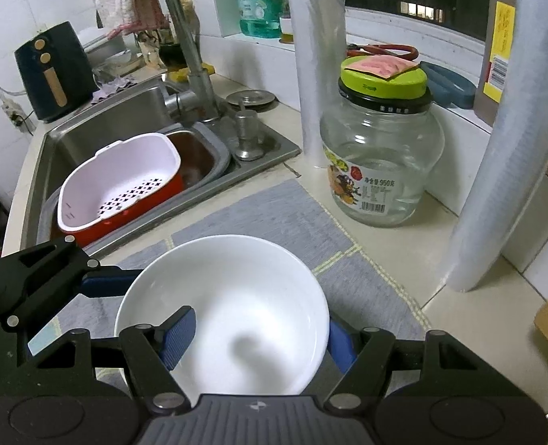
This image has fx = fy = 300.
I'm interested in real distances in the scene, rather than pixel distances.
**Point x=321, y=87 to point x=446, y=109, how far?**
128 millimetres

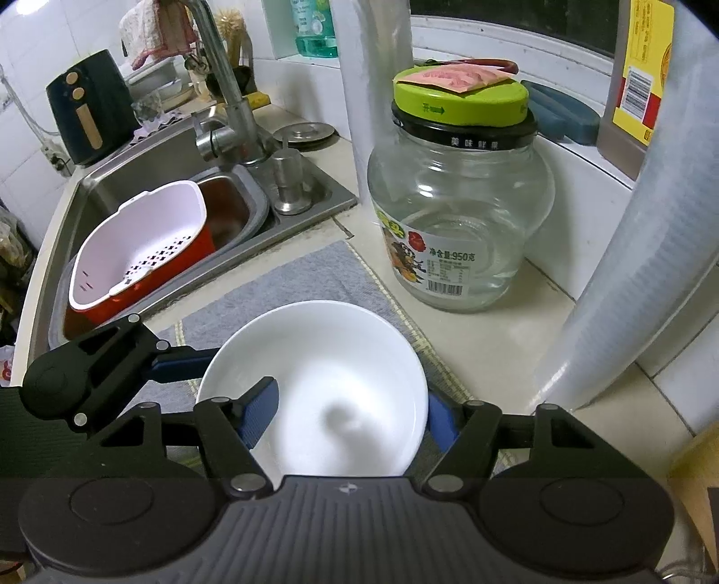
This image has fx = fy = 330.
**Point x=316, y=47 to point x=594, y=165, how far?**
428 millimetres

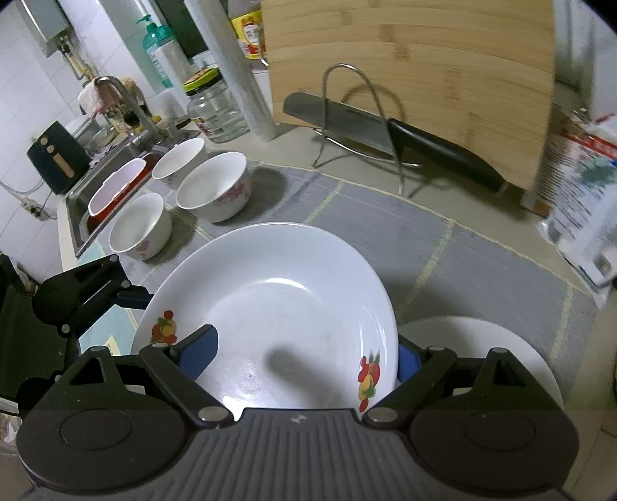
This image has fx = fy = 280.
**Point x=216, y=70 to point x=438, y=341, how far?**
555 millimetres

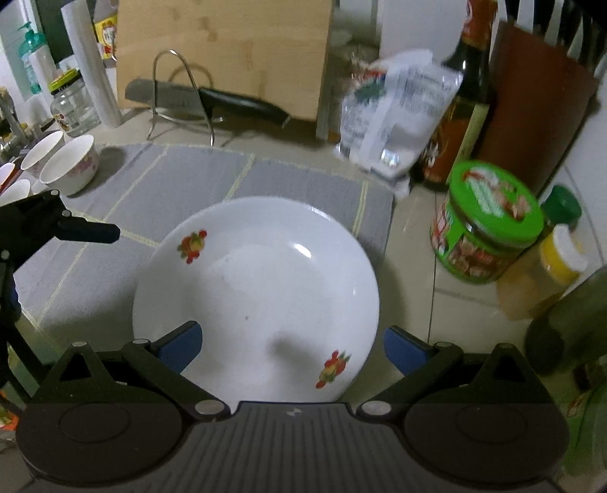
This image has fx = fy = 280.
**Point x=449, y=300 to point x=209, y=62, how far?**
390 millimetres

